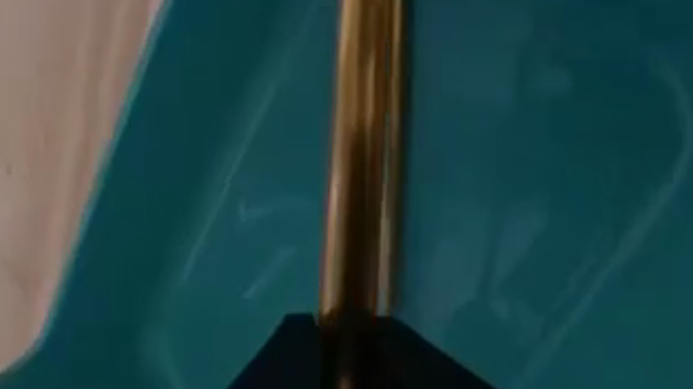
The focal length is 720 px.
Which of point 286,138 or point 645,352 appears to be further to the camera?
point 286,138

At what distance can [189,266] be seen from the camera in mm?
238

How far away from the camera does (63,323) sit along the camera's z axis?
0.202 metres

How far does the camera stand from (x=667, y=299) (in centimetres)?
19.4

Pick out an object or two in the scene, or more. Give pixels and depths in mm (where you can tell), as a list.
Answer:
- teal bin (638, 275): 195 mm
- gold utensil (361, 120)

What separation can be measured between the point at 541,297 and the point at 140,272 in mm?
122

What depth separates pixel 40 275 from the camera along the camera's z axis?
0.268 m

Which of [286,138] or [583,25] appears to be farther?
[286,138]

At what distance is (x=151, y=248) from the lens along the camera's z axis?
22.4 cm

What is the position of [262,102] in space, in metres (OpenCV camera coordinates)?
(-0.026, -0.028, 0.218)

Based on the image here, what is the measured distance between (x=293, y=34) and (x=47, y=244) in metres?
0.129

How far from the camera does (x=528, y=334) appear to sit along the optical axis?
8.17 inches

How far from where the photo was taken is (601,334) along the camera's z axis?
0.201m

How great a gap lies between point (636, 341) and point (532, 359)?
2.8 cm

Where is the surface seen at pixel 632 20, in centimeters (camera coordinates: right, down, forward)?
(6.8, -4.2, 18.1)

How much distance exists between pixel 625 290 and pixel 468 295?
42mm

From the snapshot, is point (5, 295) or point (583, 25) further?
point (5, 295)

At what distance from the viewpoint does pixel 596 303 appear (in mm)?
200
